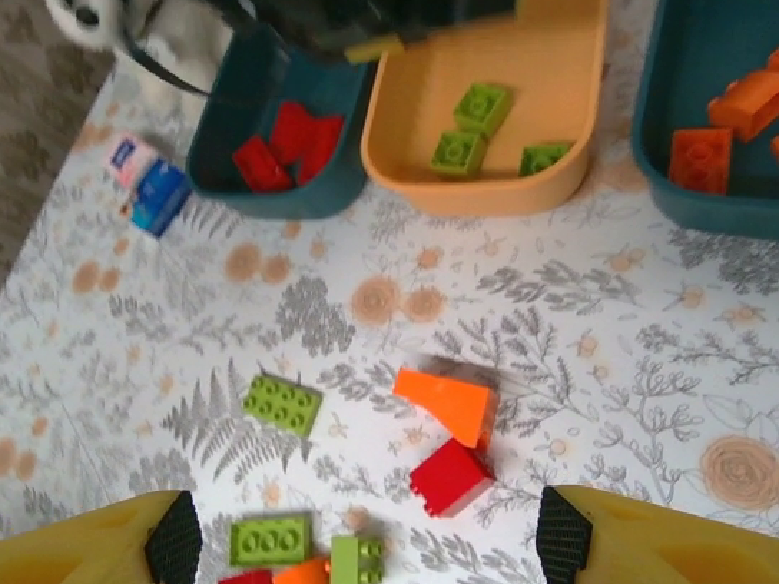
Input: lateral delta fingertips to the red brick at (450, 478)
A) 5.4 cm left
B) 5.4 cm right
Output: B)
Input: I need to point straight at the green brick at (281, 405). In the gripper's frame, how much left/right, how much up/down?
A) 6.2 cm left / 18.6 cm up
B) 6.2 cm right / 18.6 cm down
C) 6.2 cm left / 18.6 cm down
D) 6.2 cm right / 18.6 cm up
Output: C)
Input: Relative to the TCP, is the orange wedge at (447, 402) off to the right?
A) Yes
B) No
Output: A)
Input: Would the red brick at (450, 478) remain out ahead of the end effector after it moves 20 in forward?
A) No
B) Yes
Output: A)
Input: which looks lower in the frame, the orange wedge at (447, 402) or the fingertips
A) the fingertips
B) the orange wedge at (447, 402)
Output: A)
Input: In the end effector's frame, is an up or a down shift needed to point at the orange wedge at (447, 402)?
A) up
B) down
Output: B)
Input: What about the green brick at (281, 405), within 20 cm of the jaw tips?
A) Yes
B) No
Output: B)
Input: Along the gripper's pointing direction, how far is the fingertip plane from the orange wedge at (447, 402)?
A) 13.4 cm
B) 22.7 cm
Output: B)
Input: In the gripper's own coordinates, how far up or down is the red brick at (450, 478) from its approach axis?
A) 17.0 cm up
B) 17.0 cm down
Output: B)
